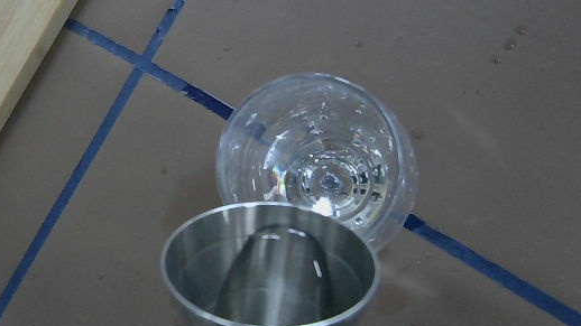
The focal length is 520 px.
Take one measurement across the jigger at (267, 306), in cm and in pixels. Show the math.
Physical size ≈ 5.9 cm
Edge pixels: (177, 306), (367, 306)
Apparent size = 367 − 177 = 190 px
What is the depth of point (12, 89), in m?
0.434
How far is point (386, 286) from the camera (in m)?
0.346
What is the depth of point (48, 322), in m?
0.413
